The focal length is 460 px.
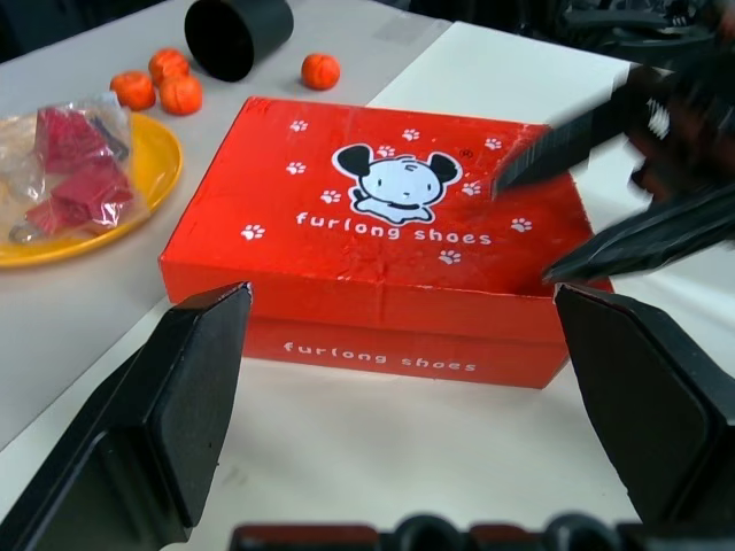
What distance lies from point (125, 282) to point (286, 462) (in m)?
0.170

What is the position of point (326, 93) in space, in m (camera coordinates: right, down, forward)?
(-0.043, -0.200, 0.492)

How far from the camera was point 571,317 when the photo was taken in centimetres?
9.8

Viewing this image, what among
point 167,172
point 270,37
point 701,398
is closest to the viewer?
point 701,398

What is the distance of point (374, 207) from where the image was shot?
239 mm

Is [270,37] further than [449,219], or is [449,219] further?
[270,37]

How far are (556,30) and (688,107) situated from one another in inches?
36.86

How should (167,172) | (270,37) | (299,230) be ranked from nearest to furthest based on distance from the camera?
(299,230) < (167,172) < (270,37)

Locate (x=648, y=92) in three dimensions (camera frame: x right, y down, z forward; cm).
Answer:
(11.9, -7.8, 18.8)

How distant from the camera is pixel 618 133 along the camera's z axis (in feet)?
0.666

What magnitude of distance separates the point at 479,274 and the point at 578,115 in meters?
0.087

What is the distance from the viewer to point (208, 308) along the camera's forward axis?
79mm

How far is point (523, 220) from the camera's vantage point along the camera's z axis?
0.237m

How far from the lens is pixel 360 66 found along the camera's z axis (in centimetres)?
54.2

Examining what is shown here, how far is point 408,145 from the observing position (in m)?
0.277

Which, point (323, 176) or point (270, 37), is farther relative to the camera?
point (270, 37)

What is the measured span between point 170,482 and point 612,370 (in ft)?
0.246

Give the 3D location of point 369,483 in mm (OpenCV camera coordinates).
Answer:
(2, 103, 222)

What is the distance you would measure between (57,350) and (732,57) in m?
0.354

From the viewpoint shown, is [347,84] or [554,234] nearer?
[554,234]

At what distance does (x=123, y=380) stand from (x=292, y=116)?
25.5 centimetres

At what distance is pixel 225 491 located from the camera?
217 mm

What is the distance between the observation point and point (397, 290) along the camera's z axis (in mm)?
206
